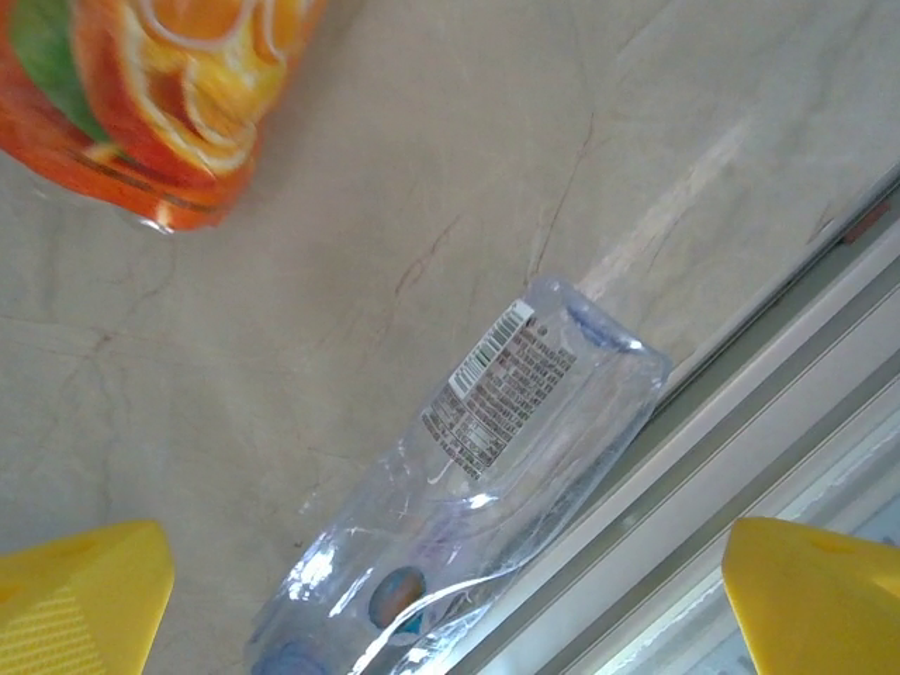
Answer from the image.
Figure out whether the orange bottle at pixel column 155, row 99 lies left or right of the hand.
Left.

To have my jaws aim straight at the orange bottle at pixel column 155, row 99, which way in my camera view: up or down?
Up.

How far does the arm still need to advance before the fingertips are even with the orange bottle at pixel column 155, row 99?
0.051 metres.

